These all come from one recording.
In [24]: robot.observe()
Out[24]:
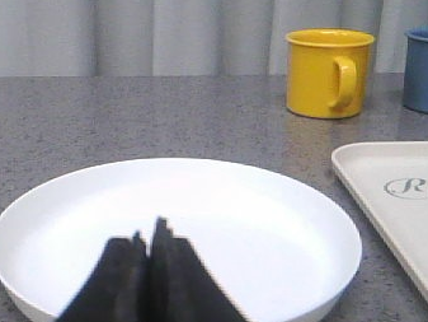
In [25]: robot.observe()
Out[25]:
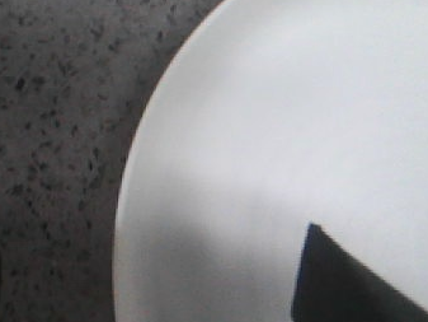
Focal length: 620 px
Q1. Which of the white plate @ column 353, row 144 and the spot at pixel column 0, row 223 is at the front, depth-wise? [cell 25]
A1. Closer: the spot at pixel column 0, row 223

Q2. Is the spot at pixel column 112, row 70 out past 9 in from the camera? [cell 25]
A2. no

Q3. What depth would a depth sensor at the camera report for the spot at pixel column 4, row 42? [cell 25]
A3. The spot at pixel column 4, row 42 sits about 6.8 in away.

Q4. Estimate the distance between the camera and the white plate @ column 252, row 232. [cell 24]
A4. Around 14.3 in.

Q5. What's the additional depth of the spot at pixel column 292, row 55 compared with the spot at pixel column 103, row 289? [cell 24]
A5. Estimated 18.5 in.

